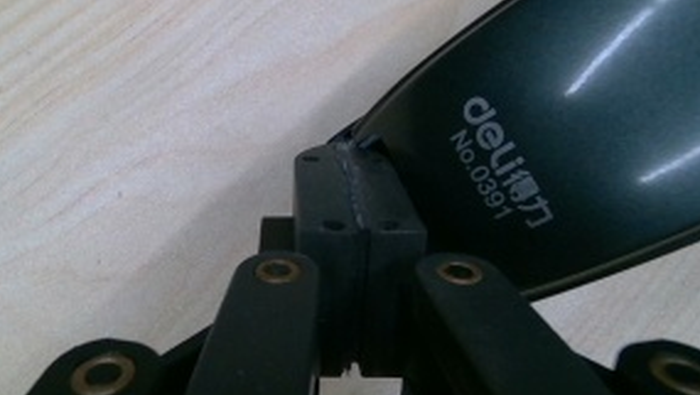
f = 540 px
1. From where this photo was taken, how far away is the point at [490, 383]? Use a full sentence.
Measured from the camera, the point at [490, 383] is 5.7 cm away.
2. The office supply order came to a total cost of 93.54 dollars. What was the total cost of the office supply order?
The order cost 93.54 dollars in total.
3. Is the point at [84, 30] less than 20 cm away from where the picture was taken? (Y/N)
Y
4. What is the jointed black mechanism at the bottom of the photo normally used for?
Gripping and holding objects
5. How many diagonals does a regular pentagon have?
A regular pentagon has five diagonals.
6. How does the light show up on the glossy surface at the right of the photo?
As bright white streaks
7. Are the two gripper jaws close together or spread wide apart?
Close together
